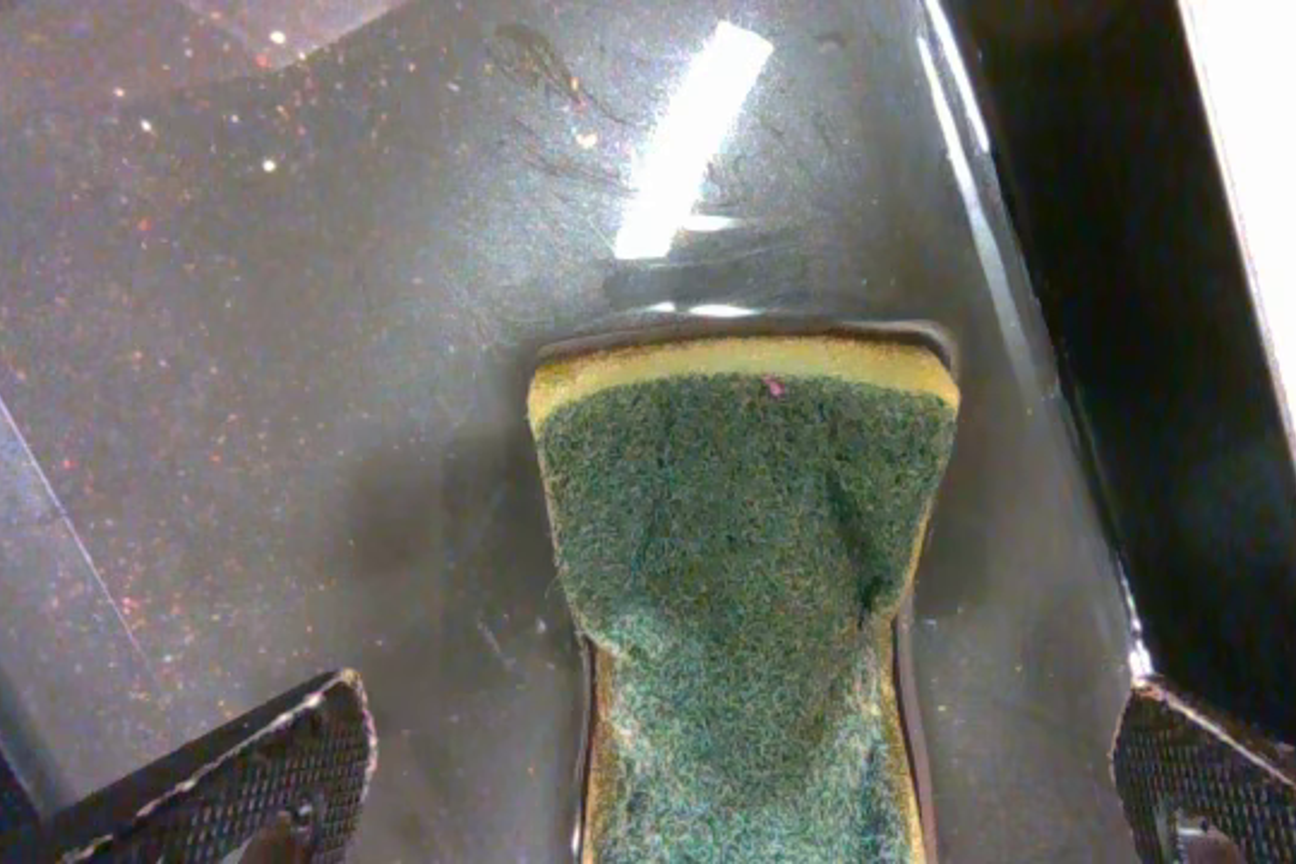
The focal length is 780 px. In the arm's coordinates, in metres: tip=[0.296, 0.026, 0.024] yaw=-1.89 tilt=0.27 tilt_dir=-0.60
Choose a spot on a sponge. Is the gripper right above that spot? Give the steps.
Sponge: at (742, 454)
Spot straight below the gripper: (734, 691)
Offset right in the picture ≈ 0.001 m
Offset up in the picture ≈ 0.031 m
Picture right, in the arm's axes = (cos(yaw), sin(yaw)) = (cos(-1.89), sin(-1.89)) = (-0.314, -0.949)
Picture up, in the arm's axes = (-sin(yaw), cos(yaw)) = (0.949, -0.314)
Move = offset right × picture right + offset up × picture up = 0.001 × (-0.314, -0.949) + 0.031 × (0.949, -0.314) = (0.029, -0.011) m
Target = tip + move = (0.296, 0.026) + (0.029, -0.011) = (0.325, 0.015) m
Length of the move = √(0.029² + (-0.011)²) = 0.031 m
Lined up (within 0.02 m)? 0.031 ≥ 0.02, so no
